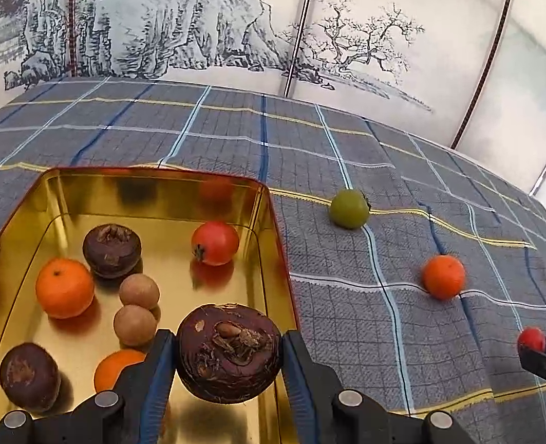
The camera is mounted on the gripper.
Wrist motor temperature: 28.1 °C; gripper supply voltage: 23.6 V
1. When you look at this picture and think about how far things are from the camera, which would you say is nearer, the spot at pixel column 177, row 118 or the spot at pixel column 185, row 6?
the spot at pixel column 177, row 118
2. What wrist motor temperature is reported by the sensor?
The reported wrist motor temperature is 28.1 °C.
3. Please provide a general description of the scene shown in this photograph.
A dark gripper holds a round, dark brown item above a shiny gold-coloured tray containing assorted round, fruit-like items. The tray rests on a checked grey-blue cloth, on which further round items lie to the right. Behind the cloth is a pale backdrop decorated with ink-style drawings of rocks and a tree.
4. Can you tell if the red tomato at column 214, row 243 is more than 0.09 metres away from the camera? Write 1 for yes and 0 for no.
1
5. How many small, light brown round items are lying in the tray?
Two items
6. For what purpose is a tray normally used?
A tray is normally used for holding, carrying or serving items.
